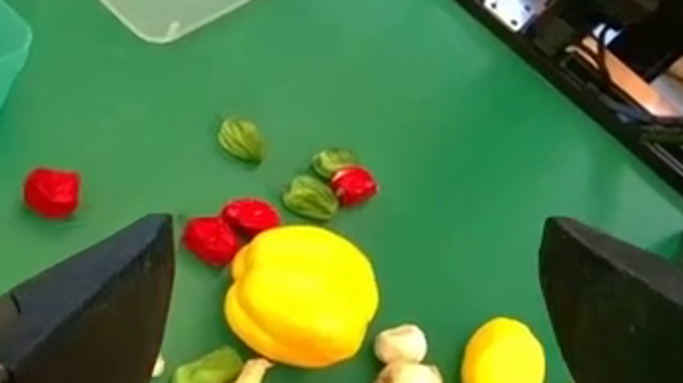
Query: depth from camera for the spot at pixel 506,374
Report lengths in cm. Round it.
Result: 44
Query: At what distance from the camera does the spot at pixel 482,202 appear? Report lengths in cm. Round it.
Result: 58
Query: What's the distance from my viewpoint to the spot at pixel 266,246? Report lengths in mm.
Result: 373
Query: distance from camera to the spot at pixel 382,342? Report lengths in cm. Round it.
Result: 43
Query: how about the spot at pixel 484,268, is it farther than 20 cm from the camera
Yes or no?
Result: yes
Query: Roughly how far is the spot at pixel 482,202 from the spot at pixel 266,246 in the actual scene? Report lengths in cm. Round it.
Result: 27
